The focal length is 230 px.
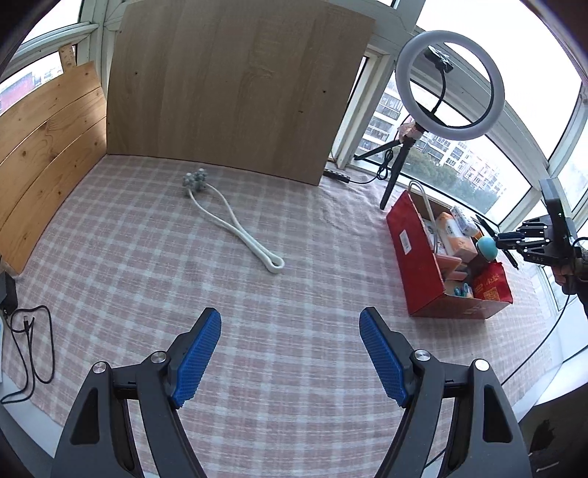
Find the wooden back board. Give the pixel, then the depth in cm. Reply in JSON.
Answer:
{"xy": [235, 88], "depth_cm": 34.7}

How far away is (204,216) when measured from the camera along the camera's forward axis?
362 millimetres

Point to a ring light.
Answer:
[447, 85]

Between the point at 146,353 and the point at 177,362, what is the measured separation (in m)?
0.213

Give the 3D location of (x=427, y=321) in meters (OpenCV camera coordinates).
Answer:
(0.253, 0.133, 0.346)

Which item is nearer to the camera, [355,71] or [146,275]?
[146,275]

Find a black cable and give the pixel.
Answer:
(33,353)

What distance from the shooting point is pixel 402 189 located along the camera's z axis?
0.612 meters

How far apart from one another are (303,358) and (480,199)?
911 mm

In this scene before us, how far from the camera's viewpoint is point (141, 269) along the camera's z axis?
0.274m

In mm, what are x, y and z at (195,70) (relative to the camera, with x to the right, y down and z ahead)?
(-187, -353, 311)

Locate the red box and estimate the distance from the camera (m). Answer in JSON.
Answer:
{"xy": [408, 257], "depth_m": 0.382}

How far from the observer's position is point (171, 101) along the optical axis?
1.141 ft

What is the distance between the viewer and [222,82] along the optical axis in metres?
0.335

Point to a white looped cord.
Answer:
(235, 228)

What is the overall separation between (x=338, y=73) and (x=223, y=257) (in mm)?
398

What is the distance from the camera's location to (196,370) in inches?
3.04

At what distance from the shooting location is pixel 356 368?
0.270 metres

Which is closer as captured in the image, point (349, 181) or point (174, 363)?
point (174, 363)

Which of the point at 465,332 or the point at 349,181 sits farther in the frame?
the point at 349,181

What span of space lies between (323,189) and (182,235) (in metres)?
0.314

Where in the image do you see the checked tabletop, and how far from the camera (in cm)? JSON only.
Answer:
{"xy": [147, 265], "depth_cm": 28.1}

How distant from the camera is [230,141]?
1.378ft
